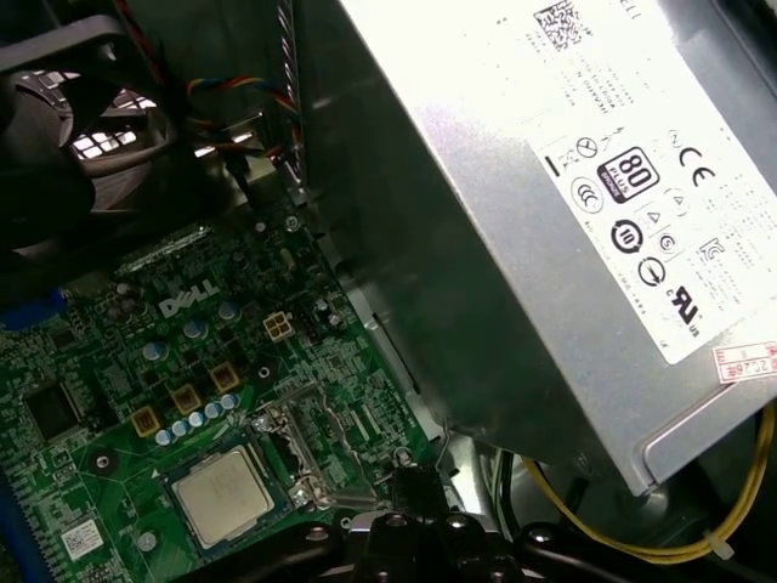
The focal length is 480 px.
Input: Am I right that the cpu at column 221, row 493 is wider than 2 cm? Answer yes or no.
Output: Yes.
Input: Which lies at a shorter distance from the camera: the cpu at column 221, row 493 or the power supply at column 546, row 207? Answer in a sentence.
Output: Between the cpu at column 221, row 493 and the power supply at column 546, row 207, the one closer to the camera is the power supply.
